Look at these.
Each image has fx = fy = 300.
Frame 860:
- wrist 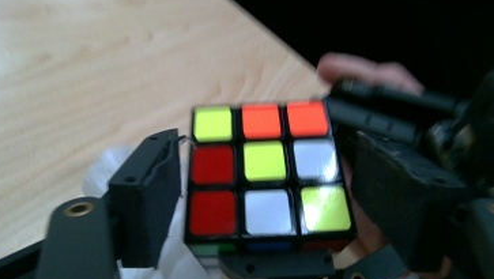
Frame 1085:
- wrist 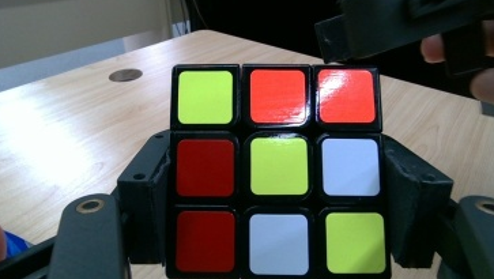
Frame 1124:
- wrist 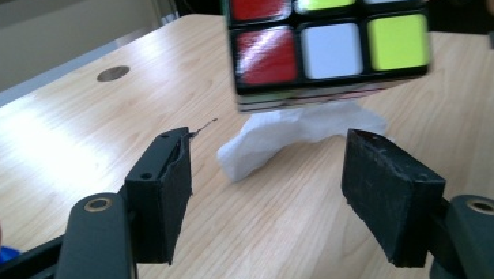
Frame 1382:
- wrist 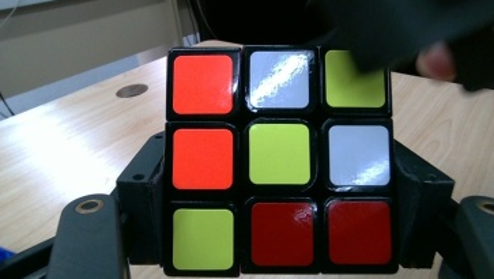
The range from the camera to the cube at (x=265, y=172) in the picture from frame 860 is 4.2 in.
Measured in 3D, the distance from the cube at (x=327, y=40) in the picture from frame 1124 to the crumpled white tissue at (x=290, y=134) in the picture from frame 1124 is 6.7 in.
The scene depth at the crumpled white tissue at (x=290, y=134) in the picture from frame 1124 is 9.8 in.
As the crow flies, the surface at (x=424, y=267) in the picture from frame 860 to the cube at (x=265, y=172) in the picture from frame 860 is 2.1 in.
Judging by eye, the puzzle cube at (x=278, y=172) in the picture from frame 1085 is 3.3 in from the camera.
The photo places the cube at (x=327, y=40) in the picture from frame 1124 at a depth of 3.2 in.
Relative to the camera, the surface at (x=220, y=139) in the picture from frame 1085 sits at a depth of 3.3 in.
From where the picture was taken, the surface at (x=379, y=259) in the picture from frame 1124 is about 6.6 in away.
